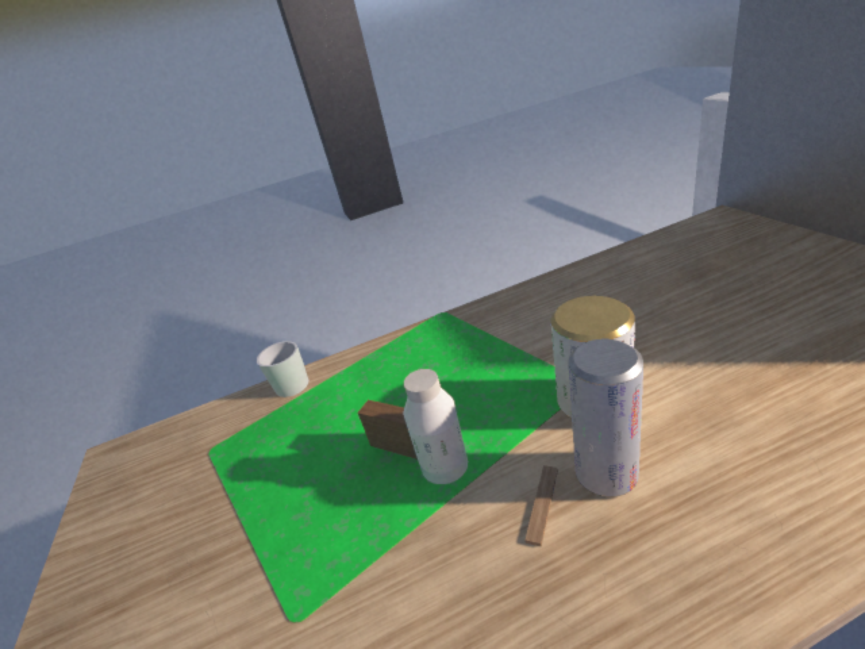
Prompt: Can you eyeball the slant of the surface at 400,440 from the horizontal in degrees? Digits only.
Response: 90

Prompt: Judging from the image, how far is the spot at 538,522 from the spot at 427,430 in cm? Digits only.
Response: 11.9

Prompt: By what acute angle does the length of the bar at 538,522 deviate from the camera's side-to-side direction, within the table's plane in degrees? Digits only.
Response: 68

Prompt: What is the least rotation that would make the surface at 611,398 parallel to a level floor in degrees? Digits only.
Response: 90

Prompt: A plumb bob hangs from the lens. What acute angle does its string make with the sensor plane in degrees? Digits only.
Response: 32

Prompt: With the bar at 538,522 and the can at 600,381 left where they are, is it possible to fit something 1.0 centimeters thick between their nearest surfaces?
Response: Yes

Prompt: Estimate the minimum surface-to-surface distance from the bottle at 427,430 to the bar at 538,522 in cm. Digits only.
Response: 7.1

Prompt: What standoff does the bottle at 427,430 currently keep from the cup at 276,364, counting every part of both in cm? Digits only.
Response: 21.6

